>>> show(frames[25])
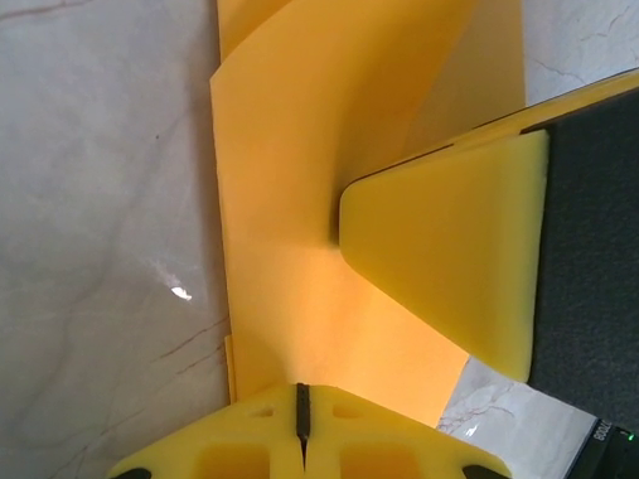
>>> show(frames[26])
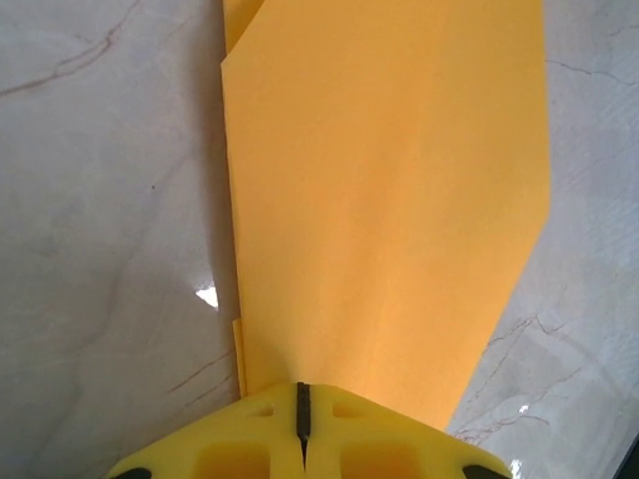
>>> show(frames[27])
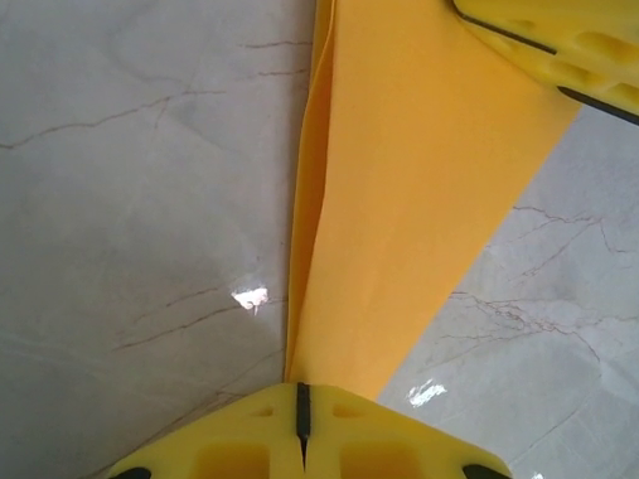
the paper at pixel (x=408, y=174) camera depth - 100 mm
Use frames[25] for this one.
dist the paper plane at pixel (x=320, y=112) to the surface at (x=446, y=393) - 96 mm
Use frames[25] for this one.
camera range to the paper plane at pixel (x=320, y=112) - 85 mm
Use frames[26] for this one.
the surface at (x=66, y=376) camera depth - 65 mm
